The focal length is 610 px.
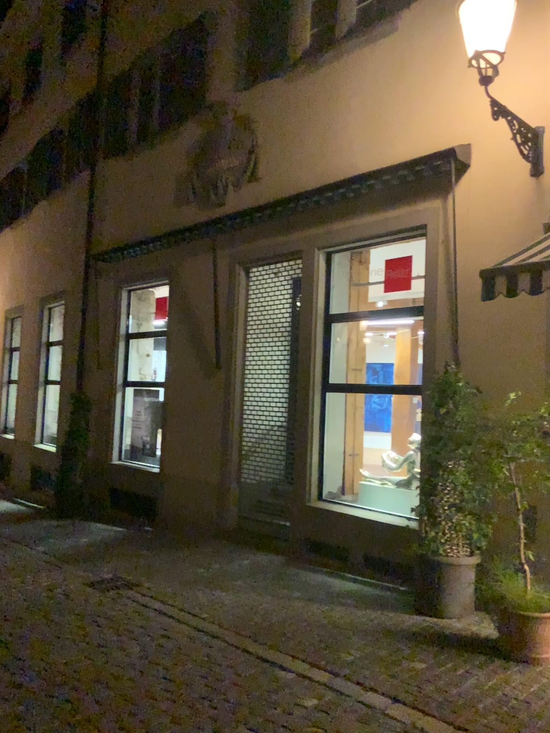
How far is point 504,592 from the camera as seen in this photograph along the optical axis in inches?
170

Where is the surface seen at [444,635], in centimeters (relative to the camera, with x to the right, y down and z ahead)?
(126, 205, 449)

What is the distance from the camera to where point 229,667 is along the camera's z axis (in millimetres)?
4125

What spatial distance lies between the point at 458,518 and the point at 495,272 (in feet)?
6.10

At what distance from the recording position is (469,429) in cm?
442

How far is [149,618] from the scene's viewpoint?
4.87 meters

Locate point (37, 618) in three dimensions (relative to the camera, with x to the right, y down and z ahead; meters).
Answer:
(-1.83, 2.02, 4.72)

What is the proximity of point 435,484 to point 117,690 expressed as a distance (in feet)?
9.03

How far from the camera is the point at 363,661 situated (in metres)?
4.20

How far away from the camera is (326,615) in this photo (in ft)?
16.3

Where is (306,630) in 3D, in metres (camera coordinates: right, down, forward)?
(0.25, 2.11, 4.72)

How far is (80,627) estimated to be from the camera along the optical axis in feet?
15.2

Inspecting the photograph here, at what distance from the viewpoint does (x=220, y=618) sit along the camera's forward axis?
4926 millimetres

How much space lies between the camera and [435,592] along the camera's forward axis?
4746 mm
